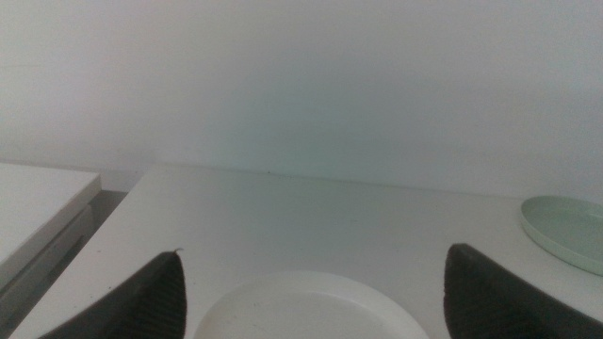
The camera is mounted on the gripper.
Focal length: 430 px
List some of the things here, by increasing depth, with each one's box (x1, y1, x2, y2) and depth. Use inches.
white plate: [195, 271, 428, 339]; 15.6 in
green plate: [521, 196, 603, 276]; 23.5 in

